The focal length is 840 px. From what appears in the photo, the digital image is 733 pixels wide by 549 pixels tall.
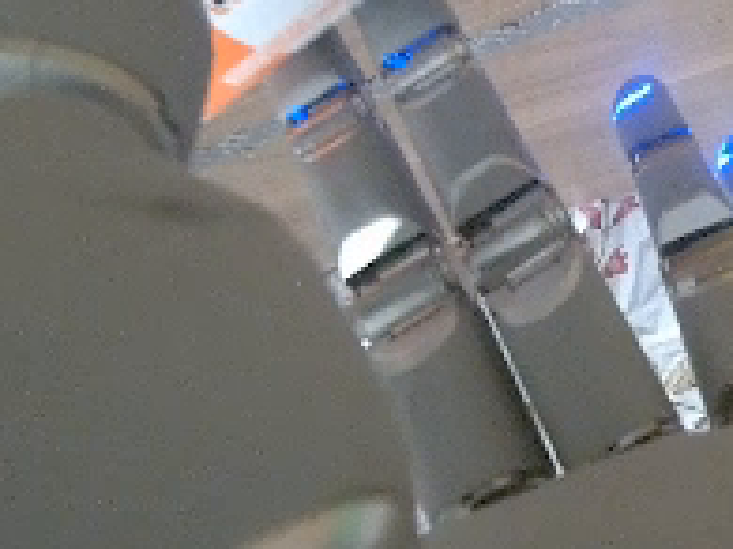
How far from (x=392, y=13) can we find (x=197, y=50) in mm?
54

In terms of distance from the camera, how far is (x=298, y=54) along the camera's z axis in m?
0.148

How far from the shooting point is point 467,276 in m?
0.125

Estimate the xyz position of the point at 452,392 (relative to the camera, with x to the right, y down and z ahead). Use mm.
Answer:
(12, 15, 115)

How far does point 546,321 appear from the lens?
0.380 feet

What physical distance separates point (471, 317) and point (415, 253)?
0.51 inches

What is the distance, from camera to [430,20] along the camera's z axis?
138 mm

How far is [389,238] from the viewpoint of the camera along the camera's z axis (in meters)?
0.130

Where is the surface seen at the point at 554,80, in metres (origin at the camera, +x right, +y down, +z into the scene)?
(0.086, -0.081, 0.374)

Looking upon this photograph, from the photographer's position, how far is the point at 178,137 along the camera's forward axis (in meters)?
0.085

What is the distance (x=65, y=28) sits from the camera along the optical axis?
8.7 centimetres

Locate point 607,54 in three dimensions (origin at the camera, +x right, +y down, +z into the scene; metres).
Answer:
(0.104, -0.088, 0.350)

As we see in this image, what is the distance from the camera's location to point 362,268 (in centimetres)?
13.0

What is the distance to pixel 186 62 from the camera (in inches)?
3.51
